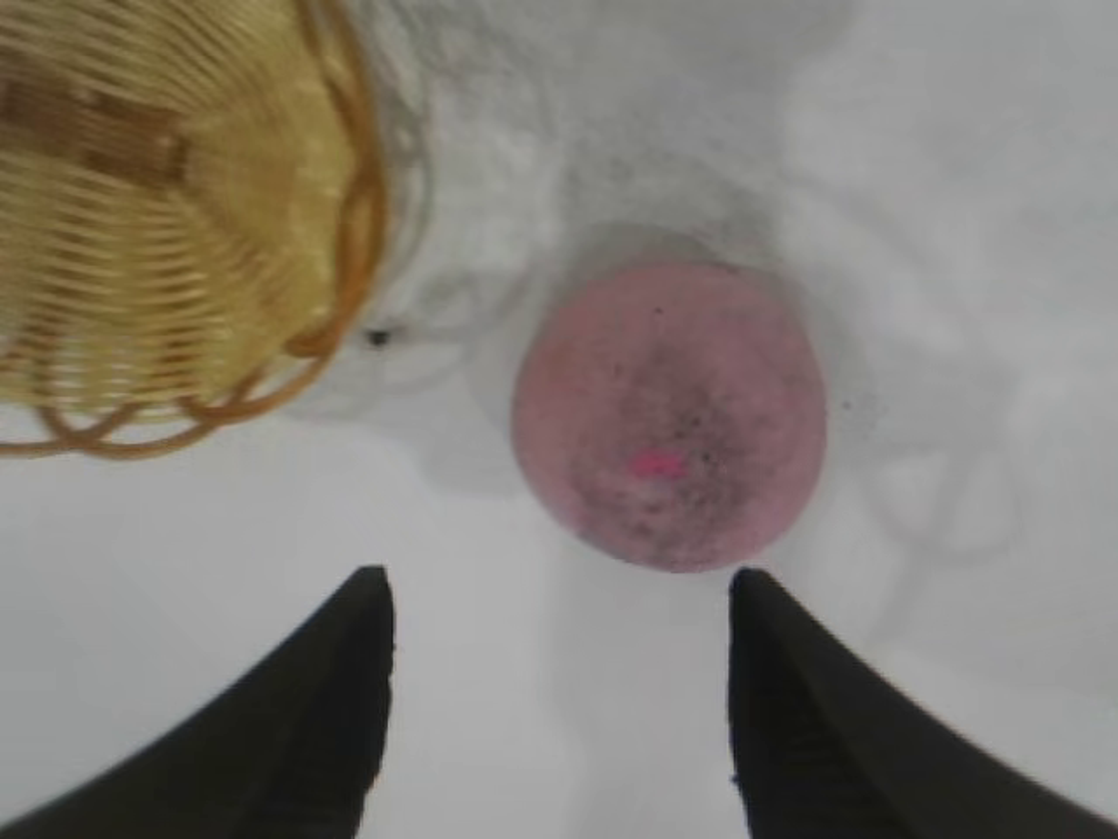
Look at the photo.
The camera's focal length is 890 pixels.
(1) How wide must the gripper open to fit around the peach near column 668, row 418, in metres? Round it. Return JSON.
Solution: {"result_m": 0.06}
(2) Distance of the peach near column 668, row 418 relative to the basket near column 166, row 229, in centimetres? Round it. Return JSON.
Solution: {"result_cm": 11}
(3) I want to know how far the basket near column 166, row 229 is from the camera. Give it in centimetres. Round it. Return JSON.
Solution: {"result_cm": 19}
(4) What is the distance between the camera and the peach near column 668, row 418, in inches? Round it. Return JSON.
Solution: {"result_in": 6}
